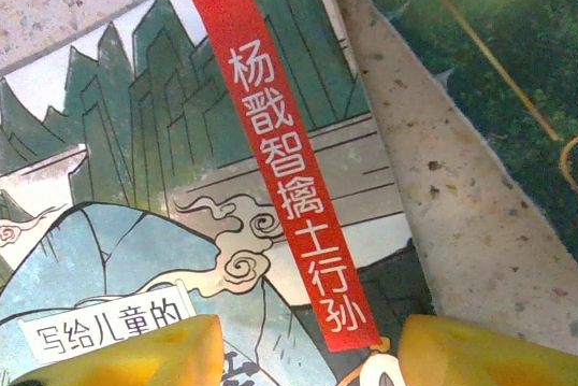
Input: Where does the blue-green book located at (501, 47) sit, left or right, with respect to the gripper?
Output: right
Input: Tell me the up/down offset of the blue-green book located at (501, 47) relative to the end effector's line of sight in the wrist image. (in meters)
Output: 0.063 up
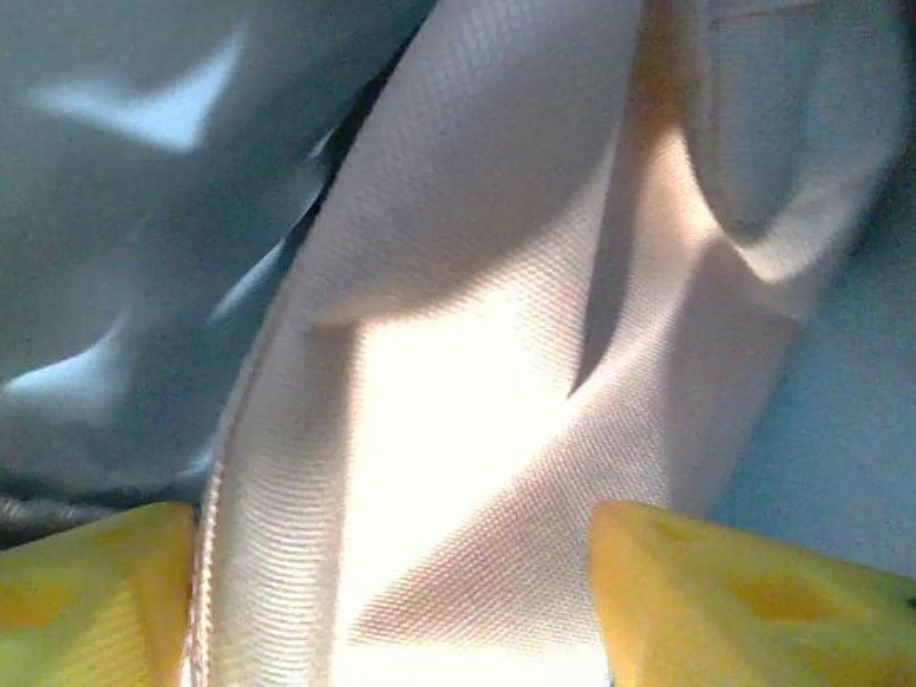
Input: Where does the pencil case located at (514, 386) sit, left or right, with respect to the gripper?
Output: right
Input: Tell me the up/down offset of the pencil case located at (514, 386) relative to the end effector's line of sight in the wrist image. (in meters)
Output: 0.014 up
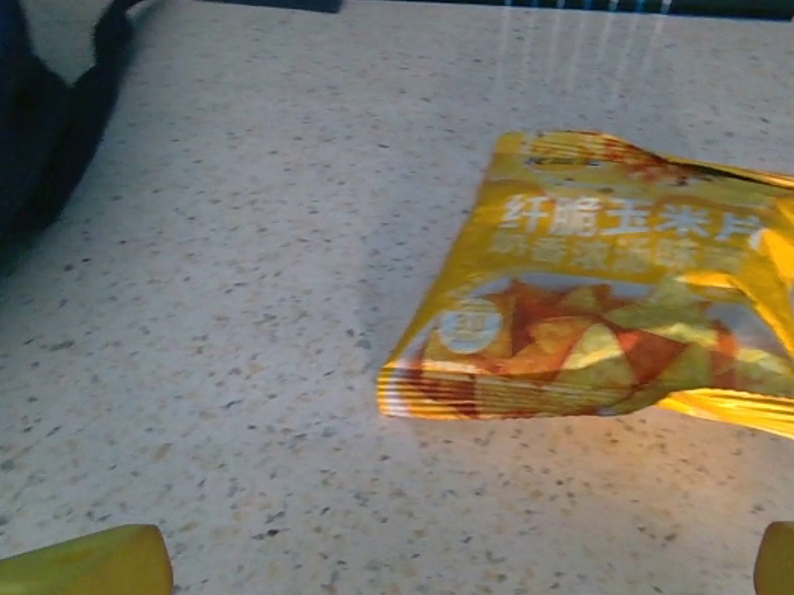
Input: Where does the yellow-orange snack packet sit, left or right, with respect to the gripper?
Output: right
